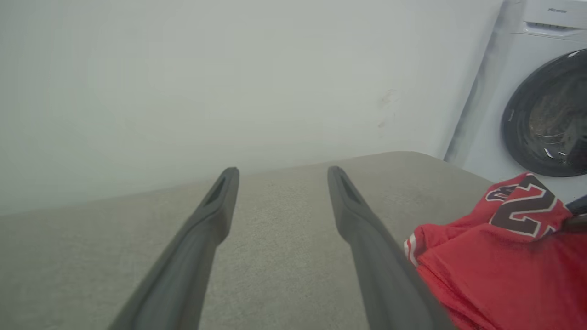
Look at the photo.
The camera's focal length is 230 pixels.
From this vantage point, how far off is point (411, 65)? A rough figure will do. Answer: 760 mm
What depth does the camera see point (358, 85) at? A rough figure will do. Answer: 702 mm
Depth to point (529, 140), please. A rough figure will do. Answer: 816 mm
Camera-to-point (471, 241) range? A rough figure will do. Answer: 254 mm
